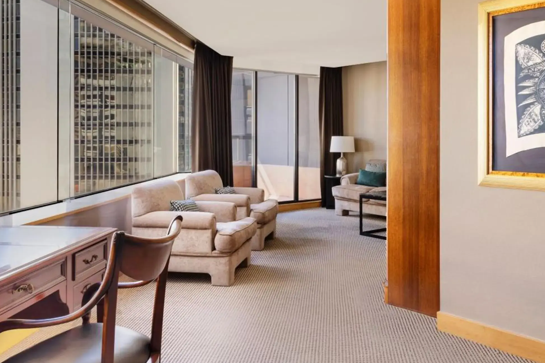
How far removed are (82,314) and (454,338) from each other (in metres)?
2.35

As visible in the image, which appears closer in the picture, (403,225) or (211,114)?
(403,225)

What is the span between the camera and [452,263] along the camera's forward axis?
292cm

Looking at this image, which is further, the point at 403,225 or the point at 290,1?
the point at 290,1

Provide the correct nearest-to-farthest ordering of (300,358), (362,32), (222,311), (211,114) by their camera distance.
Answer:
(300,358) → (222,311) → (362,32) → (211,114)

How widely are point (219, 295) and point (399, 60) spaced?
2.27m

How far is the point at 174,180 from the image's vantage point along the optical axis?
4.79 meters

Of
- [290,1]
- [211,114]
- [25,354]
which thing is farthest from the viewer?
[211,114]

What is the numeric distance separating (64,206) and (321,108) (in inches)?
211

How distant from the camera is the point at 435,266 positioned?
310 cm

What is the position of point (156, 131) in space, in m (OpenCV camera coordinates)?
(-1.38, -0.59, 5.13)

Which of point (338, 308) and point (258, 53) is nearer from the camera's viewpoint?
point (338, 308)

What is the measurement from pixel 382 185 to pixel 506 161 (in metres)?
4.25

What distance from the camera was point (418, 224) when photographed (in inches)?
124

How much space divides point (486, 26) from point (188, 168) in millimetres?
4453

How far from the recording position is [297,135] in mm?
7735

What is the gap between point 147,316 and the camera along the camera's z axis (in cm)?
309

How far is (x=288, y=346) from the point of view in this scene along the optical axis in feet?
8.90

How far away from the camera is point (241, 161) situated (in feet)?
23.9

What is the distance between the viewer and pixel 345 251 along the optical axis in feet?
16.1

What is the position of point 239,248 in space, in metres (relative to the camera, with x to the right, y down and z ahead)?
(-0.30, 0.59, 3.99)

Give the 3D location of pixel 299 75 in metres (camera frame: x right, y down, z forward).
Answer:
(0.46, -1.88, 7.65)

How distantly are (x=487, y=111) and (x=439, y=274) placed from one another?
1.13 meters
